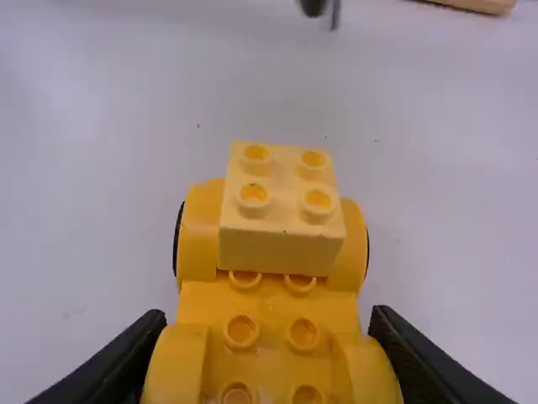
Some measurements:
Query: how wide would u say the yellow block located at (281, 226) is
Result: 3.2 centimetres wide.
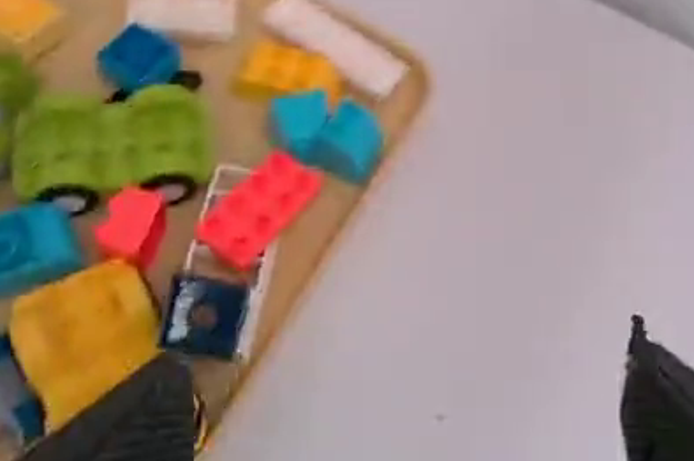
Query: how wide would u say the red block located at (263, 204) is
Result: 3.2 centimetres wide.
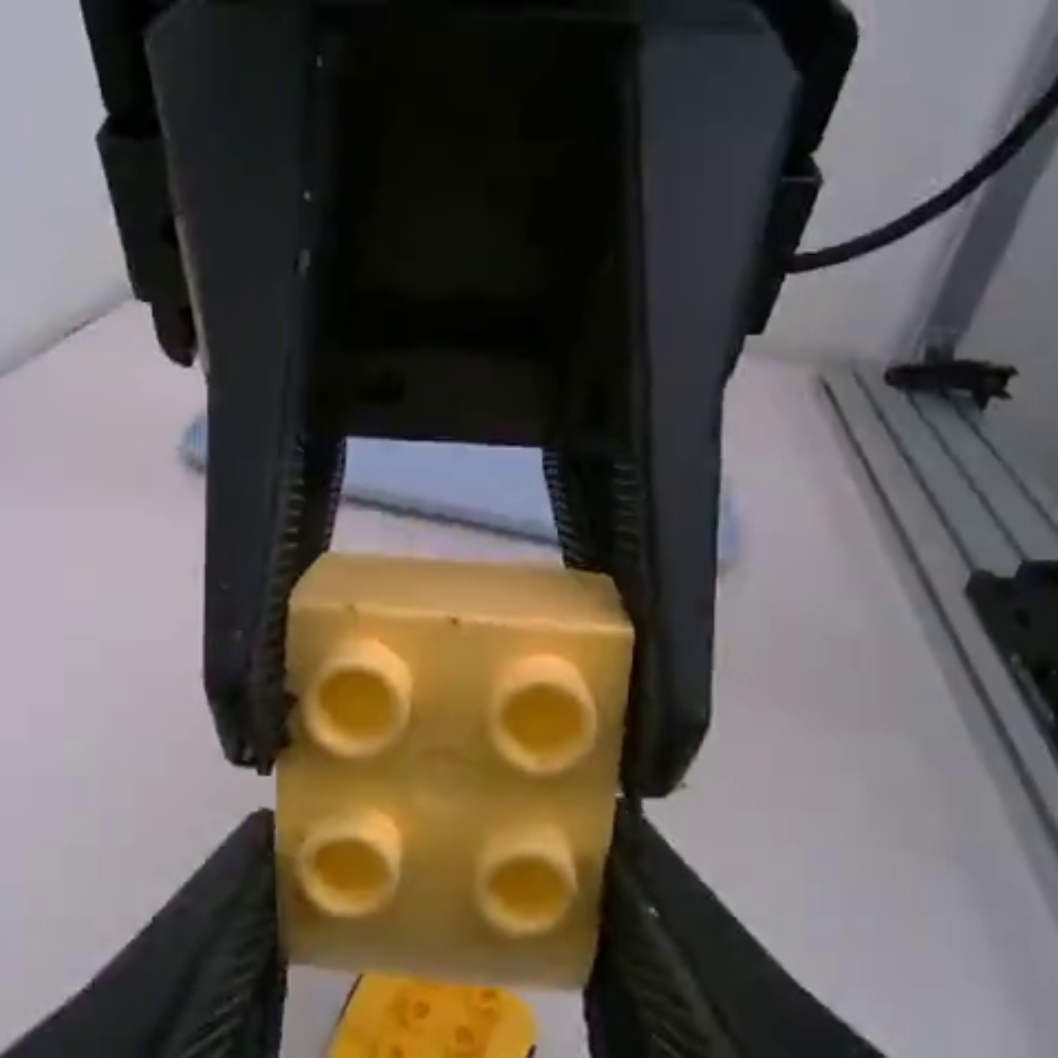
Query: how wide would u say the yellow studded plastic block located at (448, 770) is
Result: 3.0 centimetres wide.
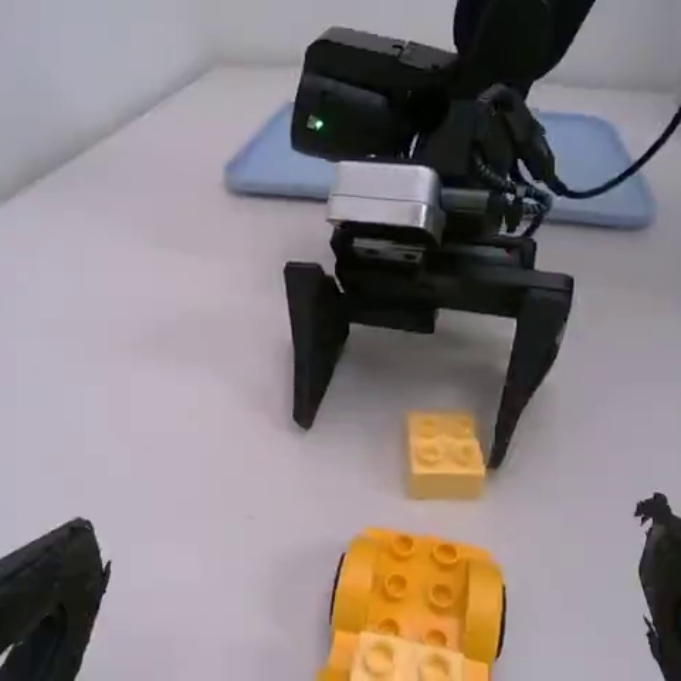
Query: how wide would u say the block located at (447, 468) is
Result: 3.3 centimetres wide.
